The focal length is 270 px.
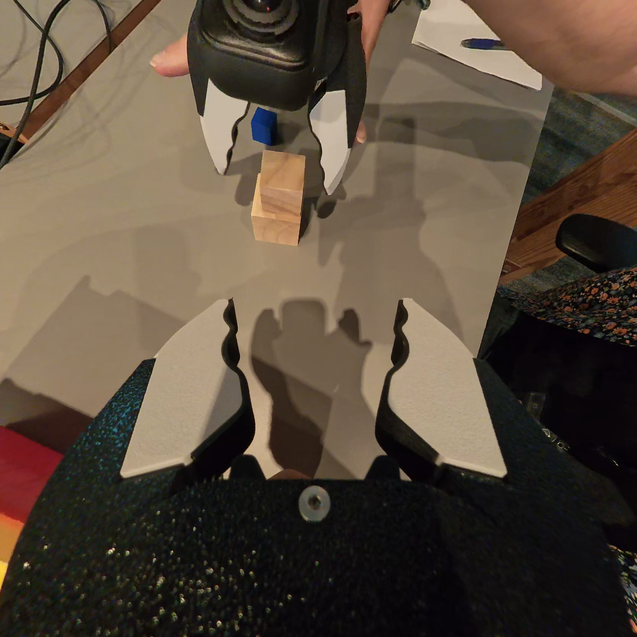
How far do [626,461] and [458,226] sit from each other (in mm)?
301

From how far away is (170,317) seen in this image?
28.5 cm

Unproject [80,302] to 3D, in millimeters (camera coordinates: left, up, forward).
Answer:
(246, 16, 277)

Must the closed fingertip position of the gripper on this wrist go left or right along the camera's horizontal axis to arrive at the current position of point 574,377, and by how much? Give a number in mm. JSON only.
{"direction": "right", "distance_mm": 310}

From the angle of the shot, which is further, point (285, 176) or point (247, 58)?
point (285, 176)

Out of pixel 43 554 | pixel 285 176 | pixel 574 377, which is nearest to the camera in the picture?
pixel 43 554

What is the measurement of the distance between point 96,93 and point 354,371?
0.462 meters

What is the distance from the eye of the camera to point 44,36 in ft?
0.935

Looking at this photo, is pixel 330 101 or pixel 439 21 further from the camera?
pixel 439 21

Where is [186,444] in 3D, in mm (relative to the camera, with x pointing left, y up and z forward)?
(31, -29, 62)

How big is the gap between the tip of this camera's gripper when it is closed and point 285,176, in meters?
0.155

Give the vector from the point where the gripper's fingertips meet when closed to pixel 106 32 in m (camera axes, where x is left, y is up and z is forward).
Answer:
(0.278, 0.366, 0.208)

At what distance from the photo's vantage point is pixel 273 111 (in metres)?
0.360

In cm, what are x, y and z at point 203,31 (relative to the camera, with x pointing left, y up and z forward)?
(3.8, 9.5, 8.8)

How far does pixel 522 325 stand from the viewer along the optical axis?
43.2 centimetres

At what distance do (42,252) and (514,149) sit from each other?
0.624 meters

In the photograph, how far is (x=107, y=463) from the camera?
58mm

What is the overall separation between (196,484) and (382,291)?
11.47 inches

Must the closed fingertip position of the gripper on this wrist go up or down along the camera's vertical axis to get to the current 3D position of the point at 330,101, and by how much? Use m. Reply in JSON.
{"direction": "up", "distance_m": 0.140}

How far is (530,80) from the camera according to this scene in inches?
16.99

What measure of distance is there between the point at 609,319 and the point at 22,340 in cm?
62.0

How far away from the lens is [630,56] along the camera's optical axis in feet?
0.666

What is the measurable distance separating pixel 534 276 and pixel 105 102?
1.616 meters

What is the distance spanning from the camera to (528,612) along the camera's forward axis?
1.48 inches

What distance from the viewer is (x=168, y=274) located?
0.968 feet

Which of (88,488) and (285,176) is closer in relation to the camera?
(88,488)

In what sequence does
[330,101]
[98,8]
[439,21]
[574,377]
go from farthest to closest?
[439,21] → [98,8] → [574,377] → [330,101]
